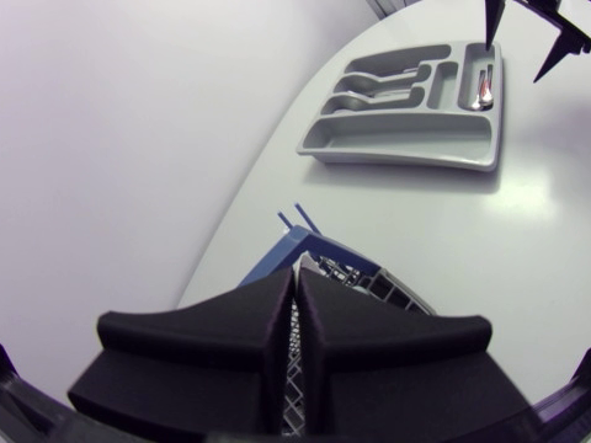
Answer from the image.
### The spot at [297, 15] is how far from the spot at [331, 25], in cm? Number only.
16.9

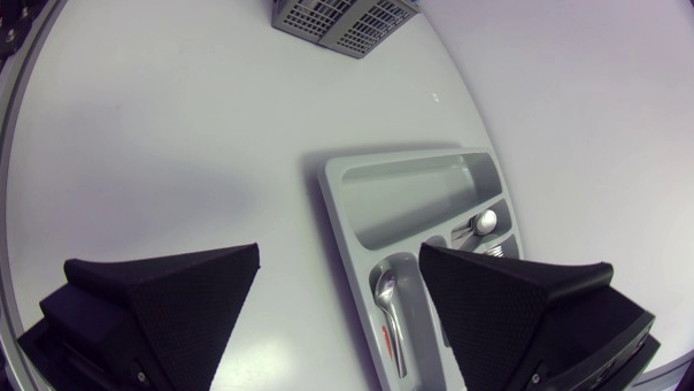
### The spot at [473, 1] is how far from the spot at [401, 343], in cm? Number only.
88.6

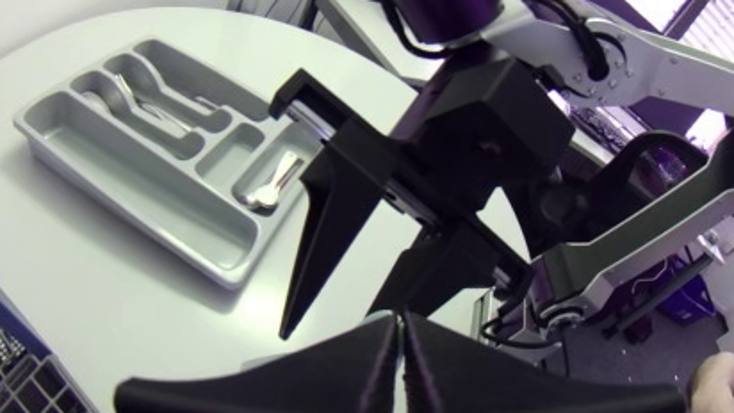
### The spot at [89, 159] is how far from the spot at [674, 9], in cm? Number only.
268.9

